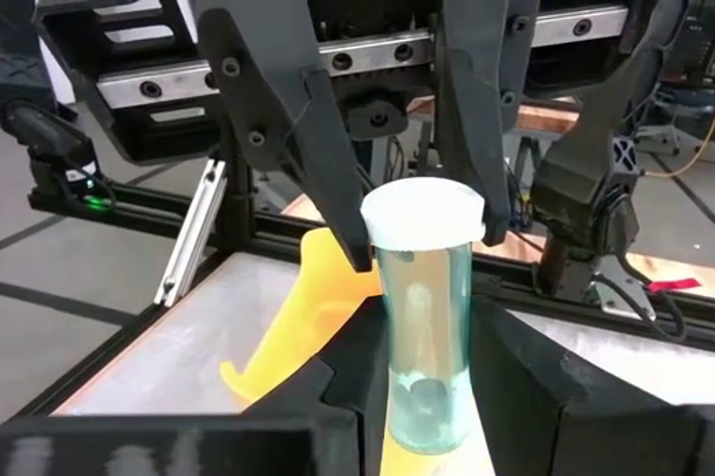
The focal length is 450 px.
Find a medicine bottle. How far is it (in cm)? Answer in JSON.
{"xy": [427, 329], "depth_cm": 9.2}
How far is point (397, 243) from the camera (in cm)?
8.5
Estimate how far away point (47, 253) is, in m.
1.914
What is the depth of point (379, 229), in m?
0.087
